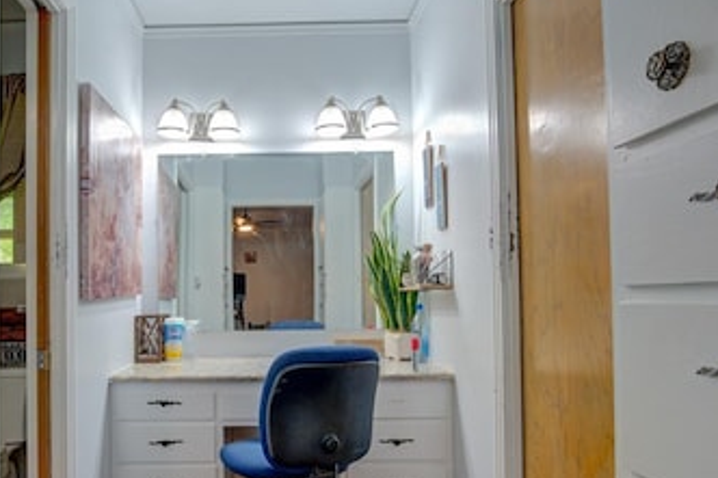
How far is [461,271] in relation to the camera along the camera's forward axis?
7.54 feet

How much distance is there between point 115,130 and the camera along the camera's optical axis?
2.32m

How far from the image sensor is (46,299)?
1.74m

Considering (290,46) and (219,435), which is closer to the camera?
(219,435)

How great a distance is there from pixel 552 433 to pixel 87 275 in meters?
1.59

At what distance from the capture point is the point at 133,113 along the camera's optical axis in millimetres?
2733

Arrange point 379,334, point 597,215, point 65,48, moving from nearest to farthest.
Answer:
point 597,215
point 65,48
point 379,334

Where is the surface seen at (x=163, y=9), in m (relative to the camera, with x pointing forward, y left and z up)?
(2.79, 0.97, 1.11)

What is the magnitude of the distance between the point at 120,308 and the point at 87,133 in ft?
2.71

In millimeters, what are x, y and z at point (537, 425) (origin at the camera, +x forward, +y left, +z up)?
(1770, -532, -578)

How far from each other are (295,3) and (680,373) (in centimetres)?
253

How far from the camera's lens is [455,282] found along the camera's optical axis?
7.82ft

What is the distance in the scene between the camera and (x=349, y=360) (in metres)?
1.98

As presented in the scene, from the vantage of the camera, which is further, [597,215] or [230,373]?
[230,373]

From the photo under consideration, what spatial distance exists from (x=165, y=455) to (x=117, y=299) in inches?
27.5

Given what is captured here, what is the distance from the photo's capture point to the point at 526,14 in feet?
6.27

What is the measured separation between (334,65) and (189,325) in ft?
5.15

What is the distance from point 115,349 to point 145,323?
33 cm

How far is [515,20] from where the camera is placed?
6.51ft

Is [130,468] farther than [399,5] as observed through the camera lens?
No

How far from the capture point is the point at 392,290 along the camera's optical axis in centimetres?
279

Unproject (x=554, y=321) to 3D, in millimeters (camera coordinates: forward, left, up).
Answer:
(1680, -541, -244)

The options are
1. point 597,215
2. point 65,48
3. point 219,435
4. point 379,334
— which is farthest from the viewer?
point 379,334
